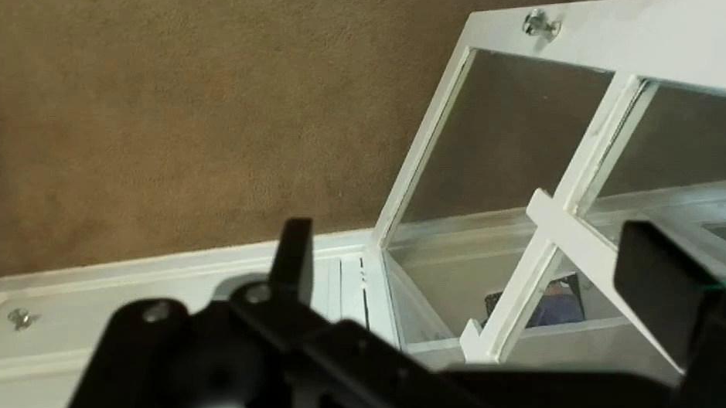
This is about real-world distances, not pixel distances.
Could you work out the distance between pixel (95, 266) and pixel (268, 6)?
634 mm
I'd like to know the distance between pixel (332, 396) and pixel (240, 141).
1063 mm
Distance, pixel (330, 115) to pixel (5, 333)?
673 mm
